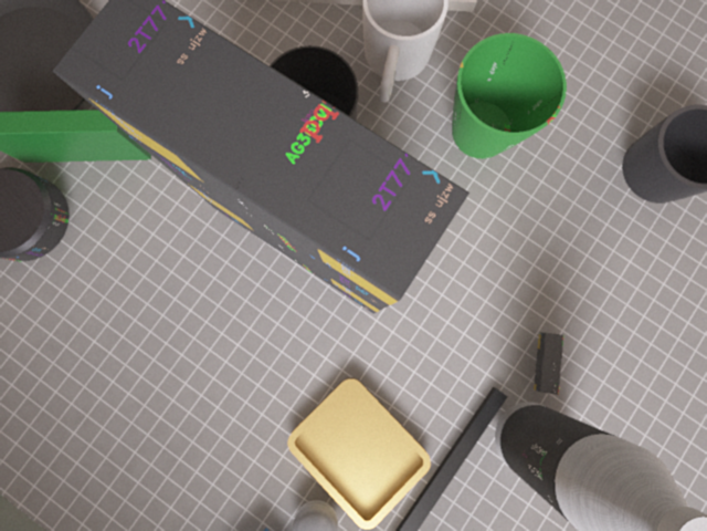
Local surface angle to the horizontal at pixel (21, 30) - 0 degrees
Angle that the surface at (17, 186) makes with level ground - 0 degrees
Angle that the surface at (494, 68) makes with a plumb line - 9 degrees
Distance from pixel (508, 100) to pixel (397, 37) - 12.8 cm
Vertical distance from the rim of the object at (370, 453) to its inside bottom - 1.2 cm
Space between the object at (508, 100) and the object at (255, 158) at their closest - 11.4 cm
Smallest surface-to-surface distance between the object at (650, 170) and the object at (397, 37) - 21.4 cm
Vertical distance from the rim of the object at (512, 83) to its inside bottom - 8.5 cm
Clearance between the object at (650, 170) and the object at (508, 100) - 10.0 cm
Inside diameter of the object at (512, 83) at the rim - 8.4 cm
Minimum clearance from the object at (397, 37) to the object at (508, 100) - 4.1 cm
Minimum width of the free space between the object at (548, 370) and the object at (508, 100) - 17.2 cm
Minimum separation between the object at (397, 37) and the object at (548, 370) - 26.1 cm
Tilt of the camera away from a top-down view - 7 degrees
